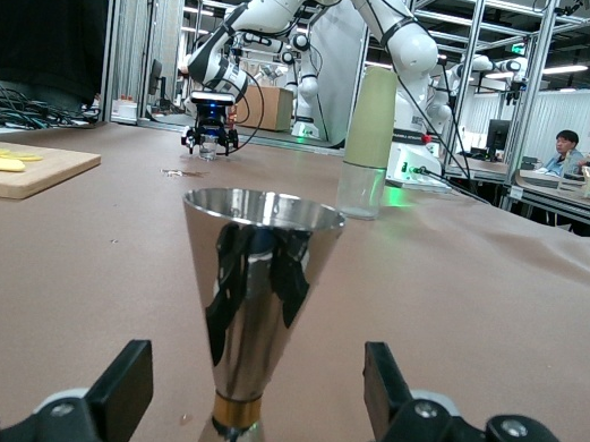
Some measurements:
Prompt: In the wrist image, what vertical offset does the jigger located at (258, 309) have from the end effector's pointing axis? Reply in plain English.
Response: Go 3.5 cm up.

